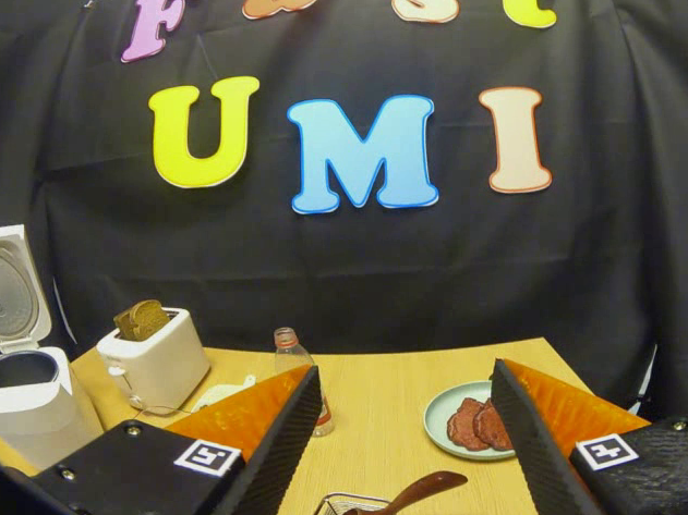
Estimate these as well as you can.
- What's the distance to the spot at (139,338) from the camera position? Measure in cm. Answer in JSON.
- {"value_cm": 53.4}
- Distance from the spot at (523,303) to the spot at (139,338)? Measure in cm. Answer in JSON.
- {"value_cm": 84.5}
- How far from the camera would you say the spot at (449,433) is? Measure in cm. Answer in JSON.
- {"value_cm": 43.9}
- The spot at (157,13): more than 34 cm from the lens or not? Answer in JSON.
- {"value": true}
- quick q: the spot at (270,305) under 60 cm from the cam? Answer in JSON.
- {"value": false}
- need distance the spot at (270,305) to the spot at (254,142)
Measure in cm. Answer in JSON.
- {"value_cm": 44.9}
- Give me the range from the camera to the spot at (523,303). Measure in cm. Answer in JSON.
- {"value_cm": 78.3}
